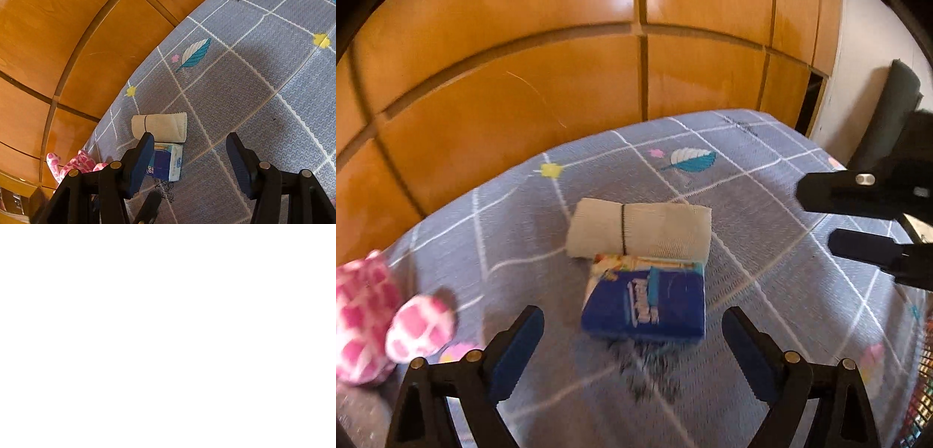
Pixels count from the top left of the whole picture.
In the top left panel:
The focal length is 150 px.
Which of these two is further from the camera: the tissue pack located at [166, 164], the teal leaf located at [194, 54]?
That's the teal leaf.
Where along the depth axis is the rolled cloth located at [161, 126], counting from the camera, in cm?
20.7 cm or so.
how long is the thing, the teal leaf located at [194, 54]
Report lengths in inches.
Estimated 3.4 in.
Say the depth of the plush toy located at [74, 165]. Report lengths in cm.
The plush toy located at [74, 165] sits about 24.8 cm away.
